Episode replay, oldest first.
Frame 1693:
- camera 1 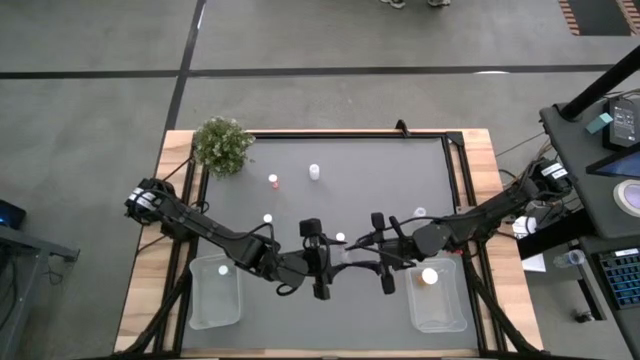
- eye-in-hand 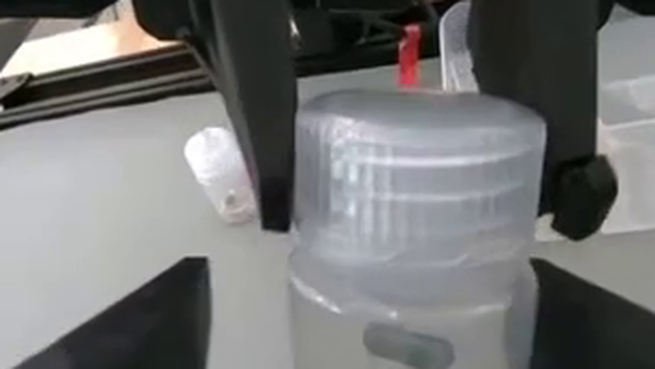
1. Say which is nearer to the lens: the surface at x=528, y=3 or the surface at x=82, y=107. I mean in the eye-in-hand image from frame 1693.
surface at x=528, y=3
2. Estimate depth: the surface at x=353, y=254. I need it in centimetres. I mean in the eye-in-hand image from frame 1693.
8.8
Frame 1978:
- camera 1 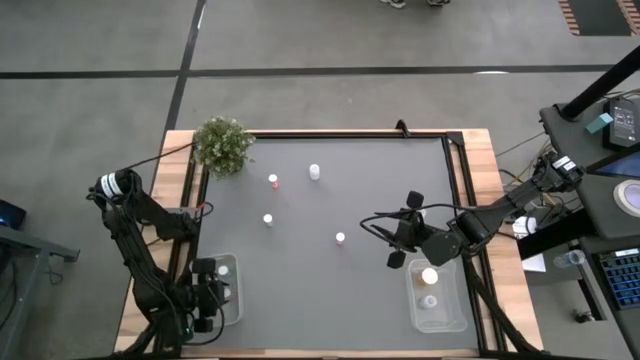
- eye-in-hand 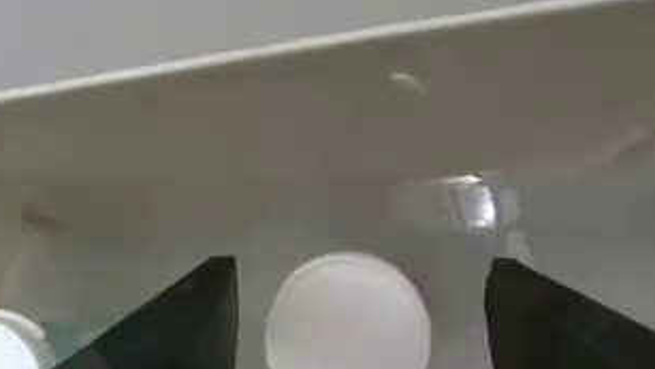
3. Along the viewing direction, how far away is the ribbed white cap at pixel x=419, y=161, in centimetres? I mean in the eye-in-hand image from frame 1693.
8.5
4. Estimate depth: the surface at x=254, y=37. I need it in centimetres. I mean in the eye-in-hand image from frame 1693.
10.4
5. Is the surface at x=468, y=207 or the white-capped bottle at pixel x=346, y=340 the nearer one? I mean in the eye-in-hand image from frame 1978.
white-capped bottle at pixel x=346, y=340
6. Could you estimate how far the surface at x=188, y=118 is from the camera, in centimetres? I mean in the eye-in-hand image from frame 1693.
56.9
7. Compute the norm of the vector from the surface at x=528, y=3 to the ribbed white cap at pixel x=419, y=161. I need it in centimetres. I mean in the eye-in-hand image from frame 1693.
4.0
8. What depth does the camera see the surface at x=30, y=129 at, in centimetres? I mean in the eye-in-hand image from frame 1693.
62.9
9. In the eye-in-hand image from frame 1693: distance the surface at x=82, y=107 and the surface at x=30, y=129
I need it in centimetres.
5.5
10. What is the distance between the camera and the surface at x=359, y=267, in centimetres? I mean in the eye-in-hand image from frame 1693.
8.8
